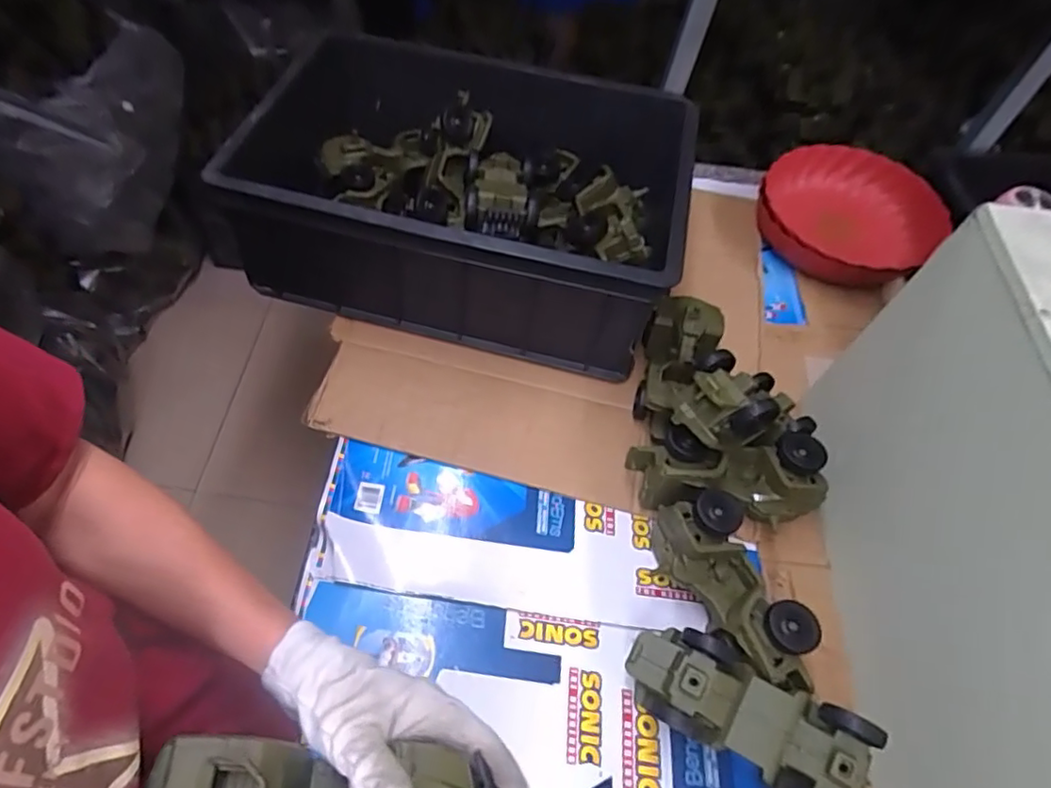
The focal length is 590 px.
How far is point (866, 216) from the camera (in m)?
0.811
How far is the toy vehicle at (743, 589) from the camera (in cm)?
55.7
